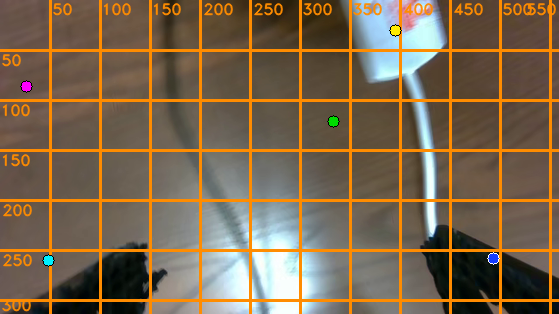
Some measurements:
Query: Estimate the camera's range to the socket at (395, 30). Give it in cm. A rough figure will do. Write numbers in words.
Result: twenty-three centimetres
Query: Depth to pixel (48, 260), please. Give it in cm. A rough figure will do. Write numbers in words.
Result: twenty-eight centimetres
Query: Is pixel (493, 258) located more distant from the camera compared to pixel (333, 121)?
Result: nope
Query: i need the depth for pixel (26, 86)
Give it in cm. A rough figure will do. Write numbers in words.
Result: twenty-six centimetres
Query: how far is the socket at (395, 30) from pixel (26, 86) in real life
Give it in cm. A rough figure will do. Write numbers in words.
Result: thirty-three centimetres
